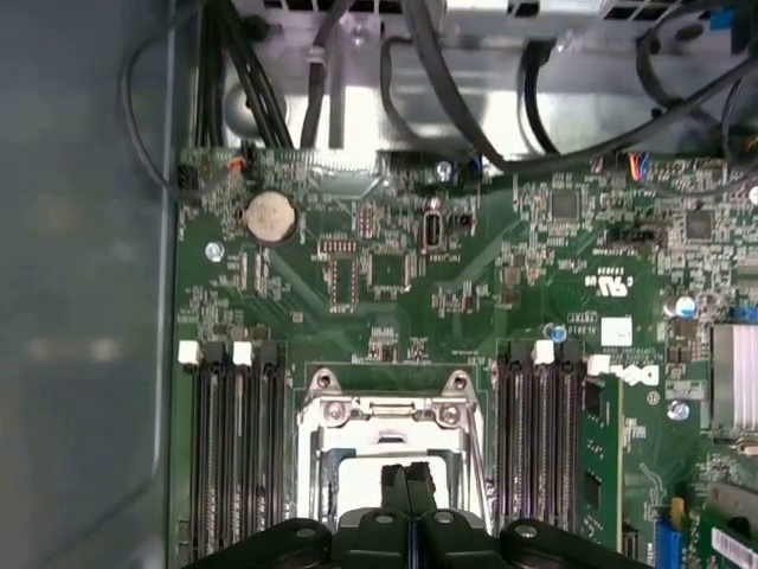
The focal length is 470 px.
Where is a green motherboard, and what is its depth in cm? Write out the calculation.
Position in the image: (546, 328)
Edges: (177, 357), (743, 359)
Size in the image = √((743 - 177)² + (359 - 357)²) = 566 px
Real size ≈ 22.3 cm
Depth = focal length · real size / size in the image = 470 · 22.3 / 566 = 18.5 cm
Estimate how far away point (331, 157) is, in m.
0.198
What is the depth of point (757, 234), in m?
0.200
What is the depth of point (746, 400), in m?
0.186
